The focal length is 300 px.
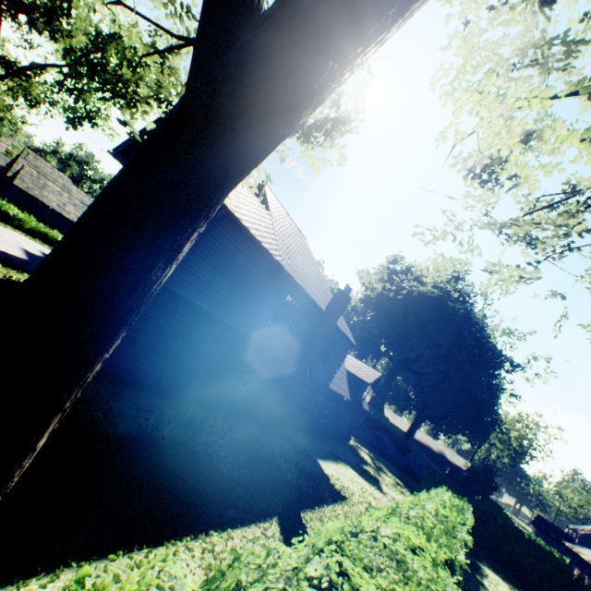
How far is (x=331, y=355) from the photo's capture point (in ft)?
71.0

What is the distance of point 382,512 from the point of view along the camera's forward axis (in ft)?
22.7

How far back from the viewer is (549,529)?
55.7m

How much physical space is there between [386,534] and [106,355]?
720 cm

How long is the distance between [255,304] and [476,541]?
25.5m

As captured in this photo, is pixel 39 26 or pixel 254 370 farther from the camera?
pixel 254 370

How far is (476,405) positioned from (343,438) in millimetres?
38866

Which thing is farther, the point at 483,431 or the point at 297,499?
the point at 483,431

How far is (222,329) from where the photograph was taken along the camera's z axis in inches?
490

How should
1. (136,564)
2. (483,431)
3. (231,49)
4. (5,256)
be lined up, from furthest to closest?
(483,431) → (5,256) → (136,564) → (231,49)

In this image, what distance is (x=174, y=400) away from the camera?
11398 mm

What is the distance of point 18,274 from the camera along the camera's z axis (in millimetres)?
13523

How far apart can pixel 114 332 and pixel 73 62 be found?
32423 millimetres

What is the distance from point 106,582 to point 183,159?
2.89 m

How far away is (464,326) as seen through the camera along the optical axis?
48594mm

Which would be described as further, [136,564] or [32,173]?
[32,173]

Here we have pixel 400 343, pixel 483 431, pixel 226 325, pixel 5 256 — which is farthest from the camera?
pixel 483 431

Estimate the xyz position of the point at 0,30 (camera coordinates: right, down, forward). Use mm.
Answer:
(-22028, -19753, 22062)

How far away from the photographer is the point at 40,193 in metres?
31.1

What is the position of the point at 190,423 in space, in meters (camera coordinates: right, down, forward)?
(-3.65, 4.45, 10.28)

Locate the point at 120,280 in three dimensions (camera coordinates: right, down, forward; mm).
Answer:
(-751, -65, 1269)

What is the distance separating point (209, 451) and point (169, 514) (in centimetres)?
361

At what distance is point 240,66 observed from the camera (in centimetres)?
121
